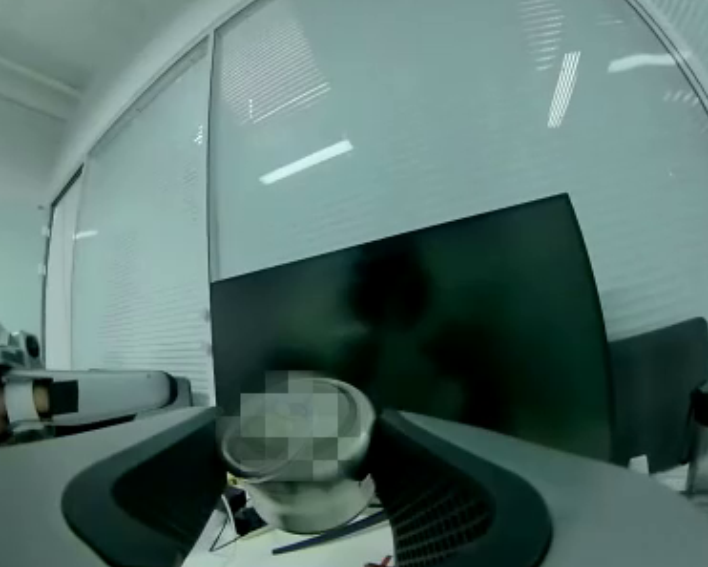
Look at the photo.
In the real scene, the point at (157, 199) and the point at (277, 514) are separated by 44 in, point to point.
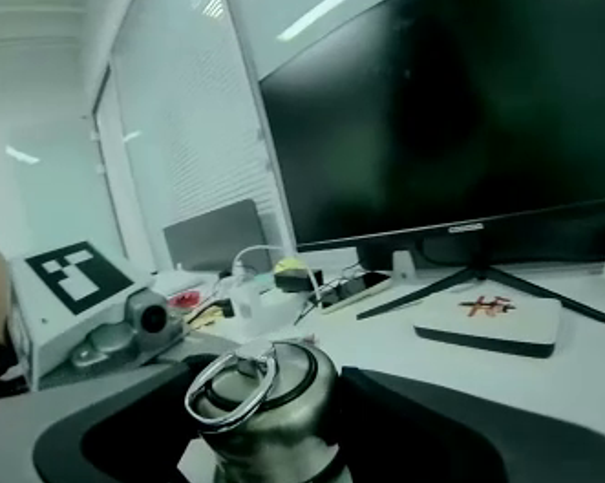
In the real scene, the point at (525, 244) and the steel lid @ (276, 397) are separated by 19 in, point to point.
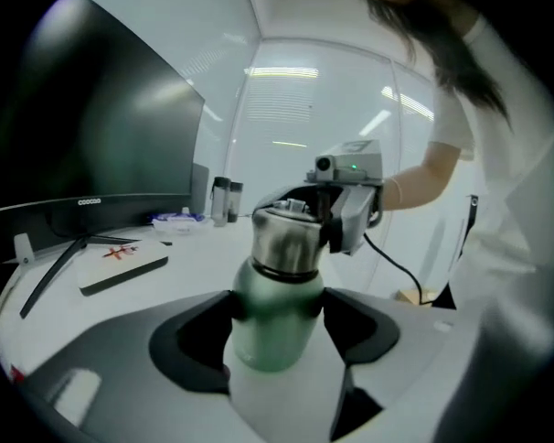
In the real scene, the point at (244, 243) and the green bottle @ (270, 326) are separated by 13 in, point to point.
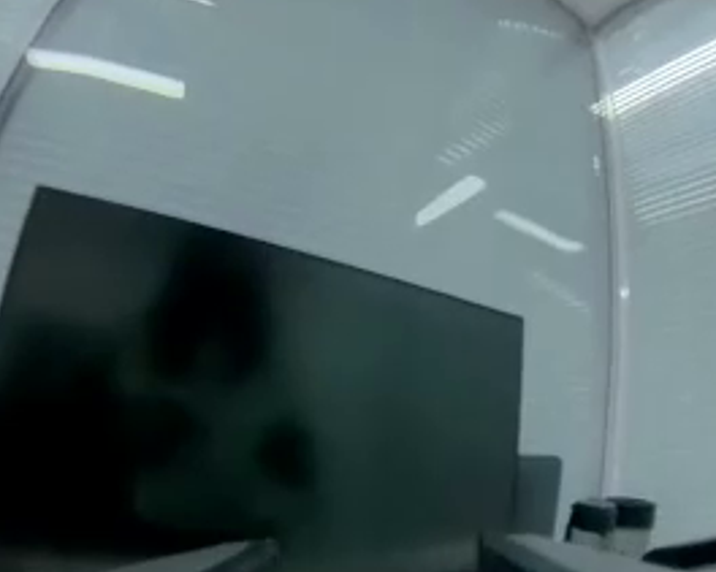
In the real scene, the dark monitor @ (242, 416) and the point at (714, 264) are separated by 38 in, point to point.
